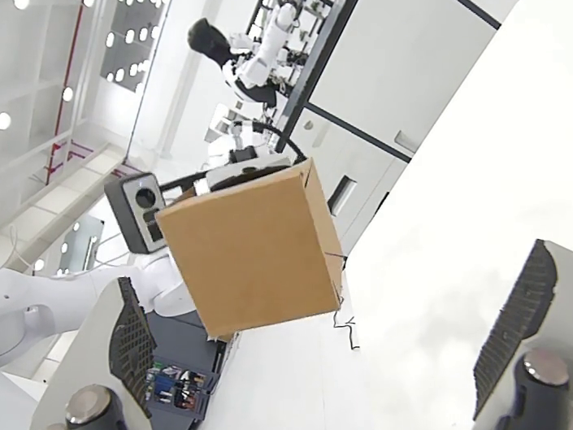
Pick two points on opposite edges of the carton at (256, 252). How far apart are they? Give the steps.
Physical span ≈ 7.8 cm
Edges: (235, 187), (279, 322)
Apparent span = √((279 − 235)² + (322 − 187)²) = 142 px
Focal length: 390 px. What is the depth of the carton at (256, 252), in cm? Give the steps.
Depth = focal length × physical span / apparent span = 390 × 7.8 / 142 = 21.4 cm
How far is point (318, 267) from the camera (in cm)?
21.1
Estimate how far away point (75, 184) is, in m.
5.99
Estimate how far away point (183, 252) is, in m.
0.21
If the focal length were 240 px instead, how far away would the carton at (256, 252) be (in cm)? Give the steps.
Depth = focal length × physical span / apparent span = 240 × 7.8 / 142 = 13.2 cm
